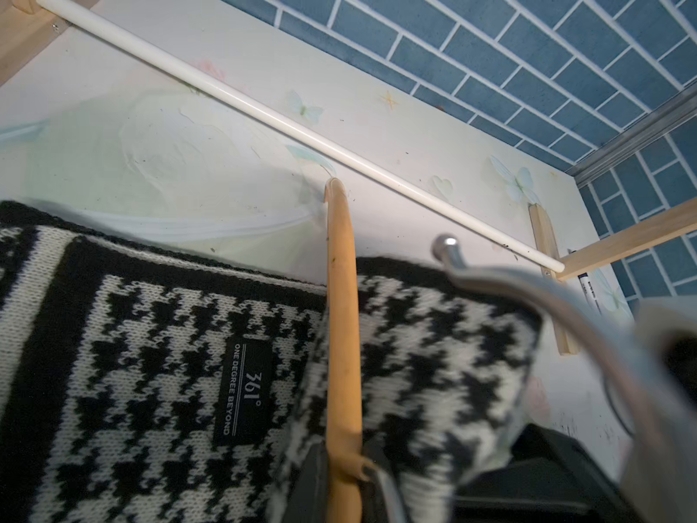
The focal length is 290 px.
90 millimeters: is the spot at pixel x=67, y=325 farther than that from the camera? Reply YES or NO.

YES

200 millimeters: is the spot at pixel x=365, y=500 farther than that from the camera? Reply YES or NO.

NO

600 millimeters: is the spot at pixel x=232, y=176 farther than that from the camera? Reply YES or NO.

NO

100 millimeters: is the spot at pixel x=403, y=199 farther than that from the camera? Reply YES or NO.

YES

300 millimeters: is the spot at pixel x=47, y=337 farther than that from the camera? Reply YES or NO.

NO

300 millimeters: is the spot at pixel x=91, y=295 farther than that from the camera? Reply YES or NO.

NO

